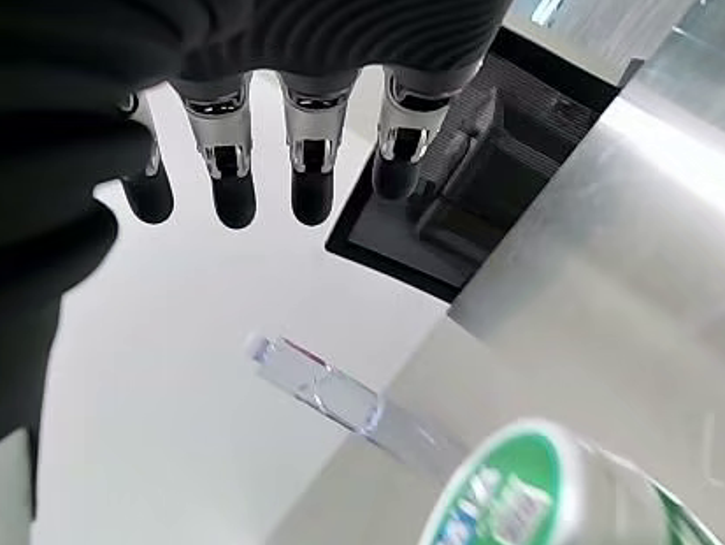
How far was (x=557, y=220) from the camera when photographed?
0.598m

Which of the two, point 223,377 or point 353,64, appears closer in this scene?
point 353,64

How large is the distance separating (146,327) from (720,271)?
1.981 ft

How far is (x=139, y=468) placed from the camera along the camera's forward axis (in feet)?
2.241

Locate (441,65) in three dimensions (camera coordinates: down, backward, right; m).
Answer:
(-0.036, -0.100, 0.014)

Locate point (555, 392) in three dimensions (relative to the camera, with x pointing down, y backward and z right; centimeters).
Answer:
(7.7, -37.5, 12.2)

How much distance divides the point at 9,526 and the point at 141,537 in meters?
0.727

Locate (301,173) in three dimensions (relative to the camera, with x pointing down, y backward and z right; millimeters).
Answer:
(-30, -167, -19)

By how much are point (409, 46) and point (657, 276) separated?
30.1 centimetres

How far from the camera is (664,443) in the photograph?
25.8 cm

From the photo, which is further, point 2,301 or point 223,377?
point 223,377

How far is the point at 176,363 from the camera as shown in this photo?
704 mm

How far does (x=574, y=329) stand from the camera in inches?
15.89

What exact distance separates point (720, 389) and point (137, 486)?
0.651 m

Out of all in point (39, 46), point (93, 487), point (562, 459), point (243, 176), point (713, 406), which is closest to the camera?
point (39, 46)

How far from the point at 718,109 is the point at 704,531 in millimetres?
364

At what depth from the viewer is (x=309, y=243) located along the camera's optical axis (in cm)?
77.8

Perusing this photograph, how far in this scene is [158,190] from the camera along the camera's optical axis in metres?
0.214

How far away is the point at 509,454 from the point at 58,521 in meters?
0.709

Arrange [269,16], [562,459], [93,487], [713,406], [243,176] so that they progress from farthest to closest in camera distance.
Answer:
[93,487]
[713,406]
[243,176]
[562,459]
[269,16]

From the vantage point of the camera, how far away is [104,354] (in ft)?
2.180

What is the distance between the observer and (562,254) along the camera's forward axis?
532mm
